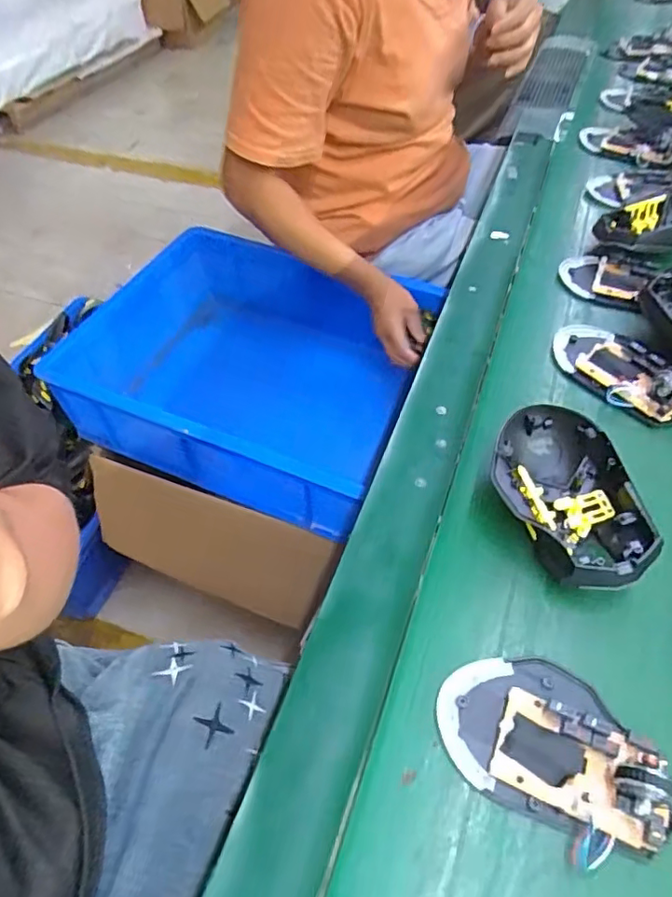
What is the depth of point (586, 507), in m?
0.329
